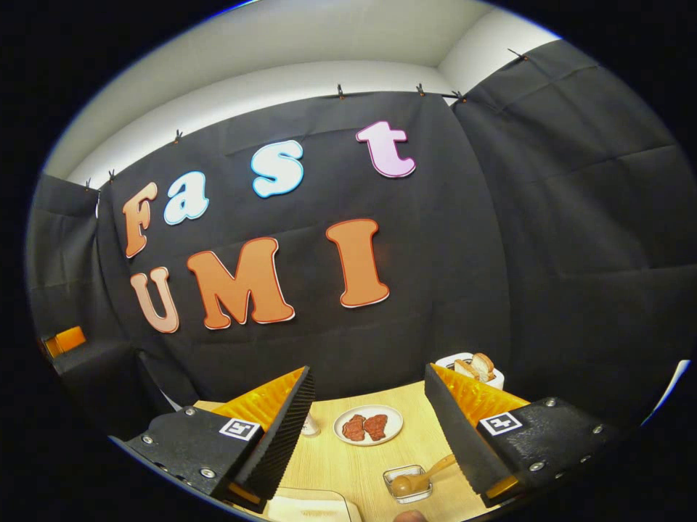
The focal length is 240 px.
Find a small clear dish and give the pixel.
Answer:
[391,475]

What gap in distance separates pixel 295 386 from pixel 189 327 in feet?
2.79

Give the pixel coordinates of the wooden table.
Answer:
(333,464)

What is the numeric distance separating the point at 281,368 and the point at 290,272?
391 millimetres

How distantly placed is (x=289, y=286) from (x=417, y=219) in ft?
1.59

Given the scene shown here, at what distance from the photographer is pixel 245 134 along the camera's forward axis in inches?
27.88

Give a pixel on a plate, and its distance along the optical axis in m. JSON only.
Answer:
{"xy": [368, 425], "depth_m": 0.489}

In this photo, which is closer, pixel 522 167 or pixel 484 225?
pixel 522 167

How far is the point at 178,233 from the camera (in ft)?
2.27

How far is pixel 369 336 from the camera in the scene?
73.5 cm

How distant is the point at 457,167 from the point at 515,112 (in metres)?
0.36

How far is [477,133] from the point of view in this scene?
709 millimetres

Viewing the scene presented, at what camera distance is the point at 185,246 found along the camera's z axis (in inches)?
27.30

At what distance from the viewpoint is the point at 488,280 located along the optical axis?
746mm

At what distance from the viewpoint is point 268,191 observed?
71.3cm

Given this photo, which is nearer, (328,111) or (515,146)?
(515,146)

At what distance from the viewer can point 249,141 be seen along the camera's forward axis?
2.323 feet

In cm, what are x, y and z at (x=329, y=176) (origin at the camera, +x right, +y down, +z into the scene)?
(-6.4, -31.5, 72.3)

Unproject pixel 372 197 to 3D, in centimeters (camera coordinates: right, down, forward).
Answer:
(7.7, -23.5, 73.2)
